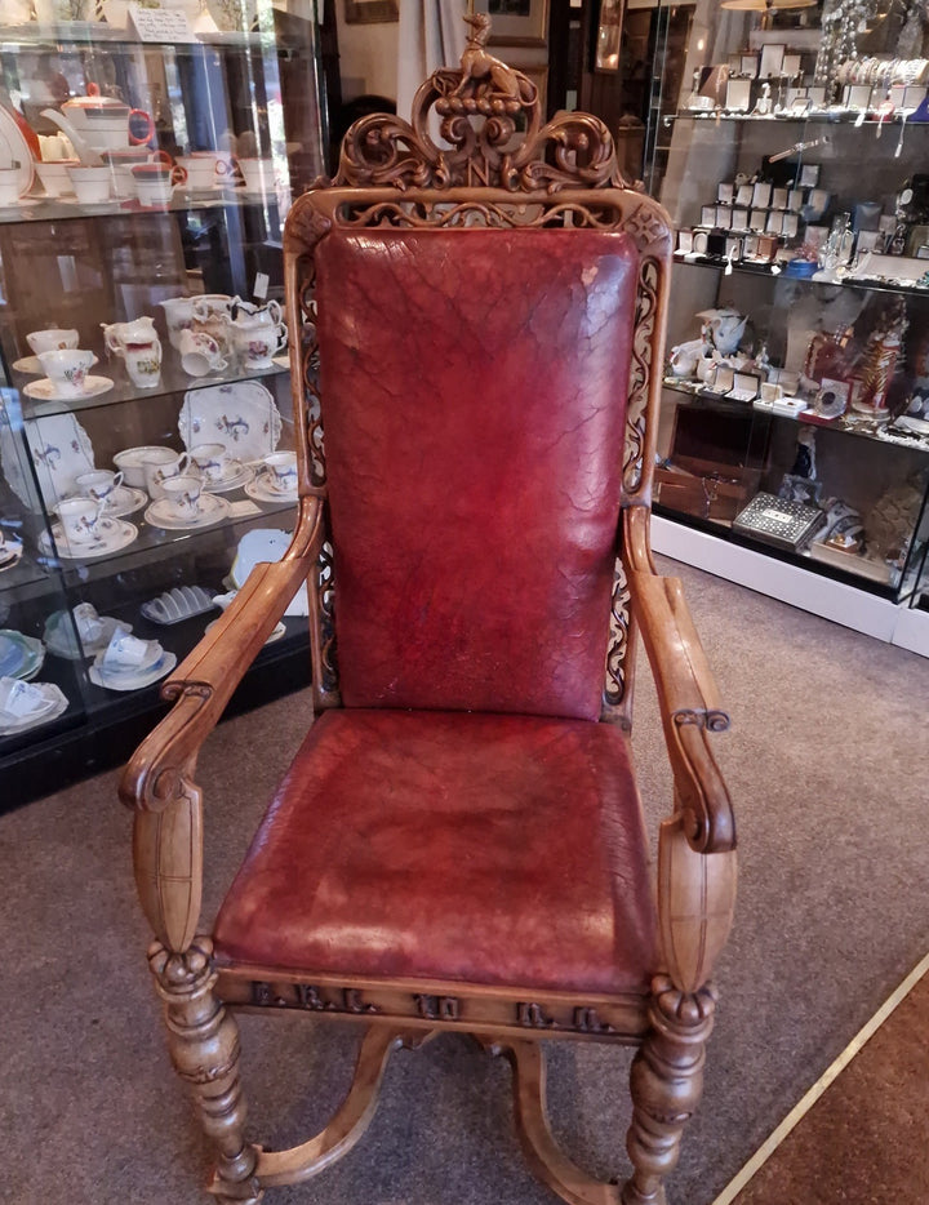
**how long the china plate @ 231,418 in real life
Give it in meters. Number only.**
0.21

**Give me the width of the ornate carved backrest frame @ 490,200, please. Give it in meters. Number only.**
0.49

**Which is farther away in this picture, the carved arm support @ 693,773 or the teapot @ 99,123?**
teapot

**How much distance lies between the teapot @ 99,123 and the carved arm support @ 693,773, point to point (meters)? Number only.**
1.62

**The teapot @ 99,123 — how long is it (meters)? Number only.**
0.20

**Compute the real length of the carved arm support @ 693,773. Give it in meters. Number only.**
0.51

